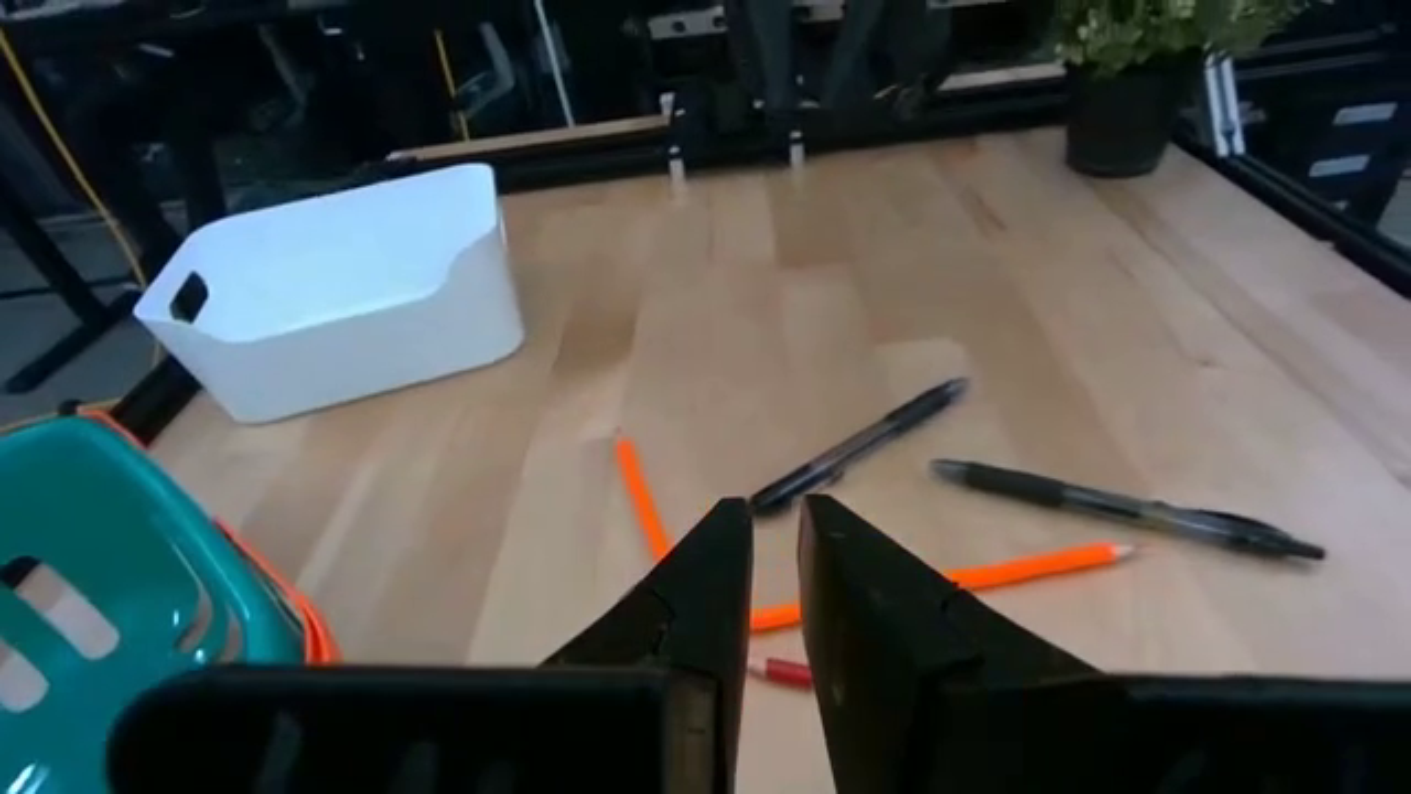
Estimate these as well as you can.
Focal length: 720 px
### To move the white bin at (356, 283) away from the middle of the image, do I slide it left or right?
left

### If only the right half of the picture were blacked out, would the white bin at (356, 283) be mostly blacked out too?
no

